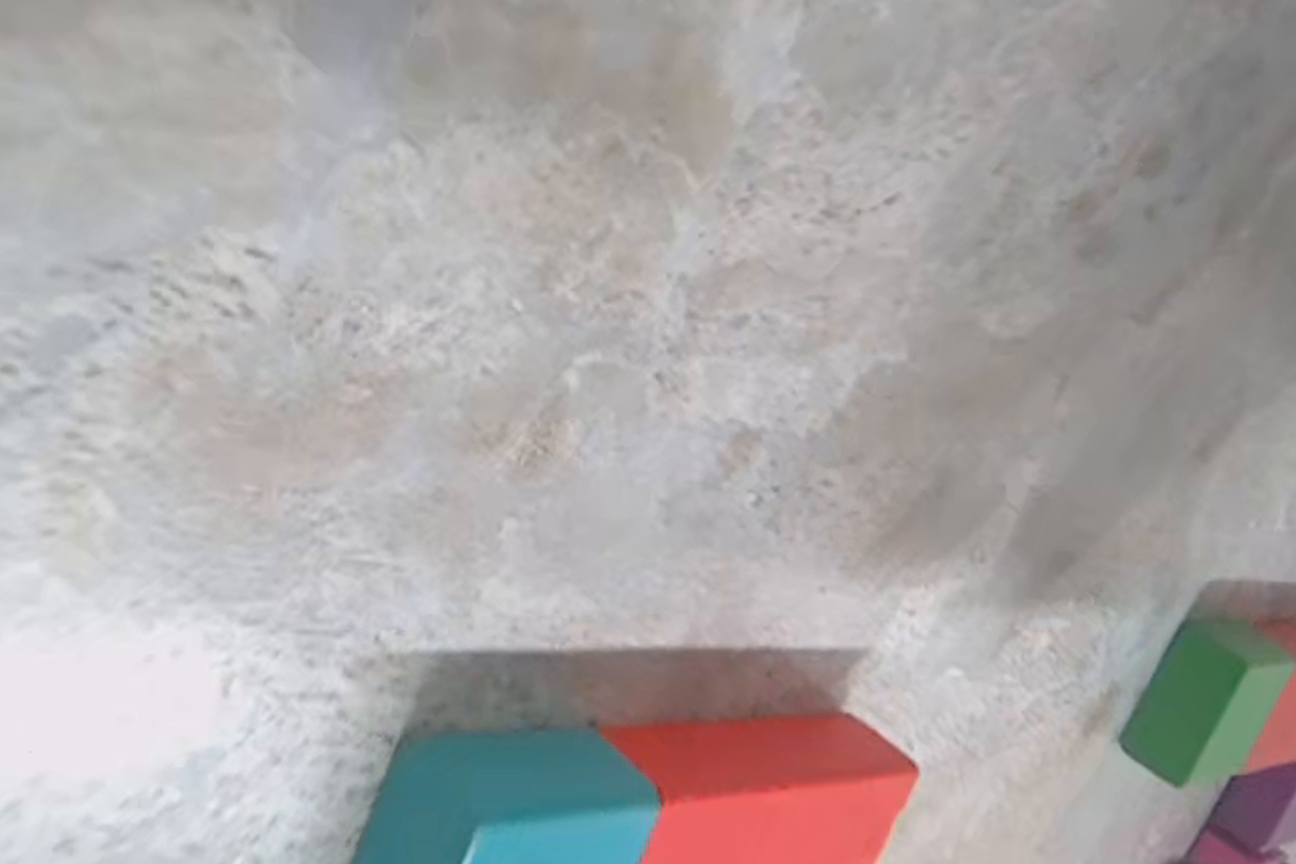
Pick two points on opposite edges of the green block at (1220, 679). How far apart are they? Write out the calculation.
True size ≈ 3.6 cm
Edges: (1164, 781), (1251, 624)
Size in the image = √((1251 − 1164)² + (781 − 624)²) = 179 px
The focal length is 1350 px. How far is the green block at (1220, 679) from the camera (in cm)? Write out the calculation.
Distance from the camera = focal length × true size / size in the image = 1350 × 3.6 / 179 = 27.2 cm
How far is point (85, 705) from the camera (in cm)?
11.9
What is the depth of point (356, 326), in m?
0.12
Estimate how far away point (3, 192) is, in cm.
9.6
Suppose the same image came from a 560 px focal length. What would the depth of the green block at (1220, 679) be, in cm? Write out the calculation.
Distance from the camera = focal length × true size / size in the image = 560 × 3.6 / 179 = 11.3 cm
